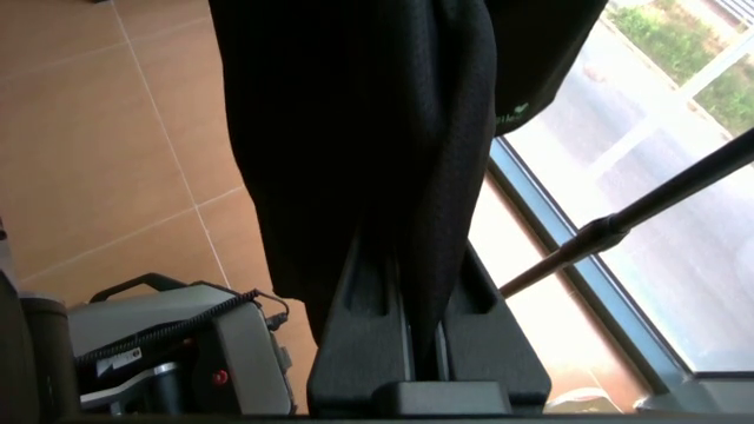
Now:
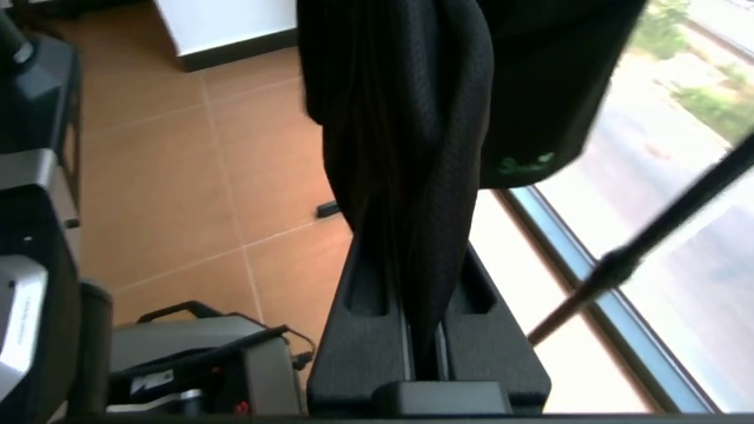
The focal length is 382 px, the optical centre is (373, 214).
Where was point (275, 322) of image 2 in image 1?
[243, 285]
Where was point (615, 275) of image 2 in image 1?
[600, 242]
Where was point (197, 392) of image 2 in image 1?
[171, 366]
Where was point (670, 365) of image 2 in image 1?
[613, 286]
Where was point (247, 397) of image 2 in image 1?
[226, 366]
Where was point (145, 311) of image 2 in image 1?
[98, 289]
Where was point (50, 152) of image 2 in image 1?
out of view
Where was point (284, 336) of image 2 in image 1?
[256, 300]
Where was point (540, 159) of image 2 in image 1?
[515, 110]
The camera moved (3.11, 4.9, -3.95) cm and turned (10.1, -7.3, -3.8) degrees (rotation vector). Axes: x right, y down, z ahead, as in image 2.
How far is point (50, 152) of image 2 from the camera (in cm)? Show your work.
Same point in image 1: out of view, so can't triangulate
Estimated depth ≈ 39.5 cm
